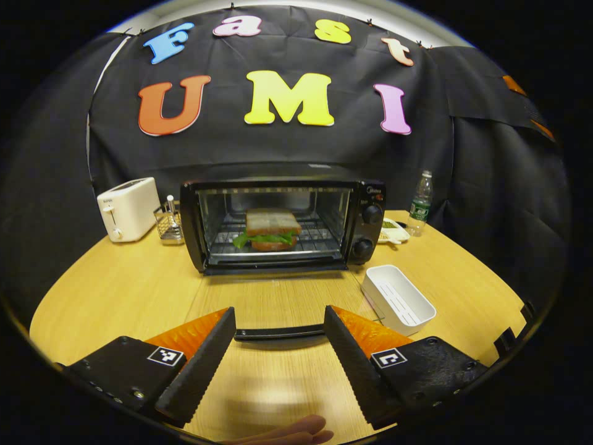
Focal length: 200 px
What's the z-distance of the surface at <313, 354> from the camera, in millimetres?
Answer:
Roughly 193 millimetres.
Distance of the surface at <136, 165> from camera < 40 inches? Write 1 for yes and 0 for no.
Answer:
1
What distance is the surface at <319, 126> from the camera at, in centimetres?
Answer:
It's roughly 65.8 centimetres from the lens.
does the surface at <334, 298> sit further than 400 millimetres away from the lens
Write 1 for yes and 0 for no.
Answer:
0
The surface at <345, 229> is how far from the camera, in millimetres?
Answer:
332 millimetres or so.
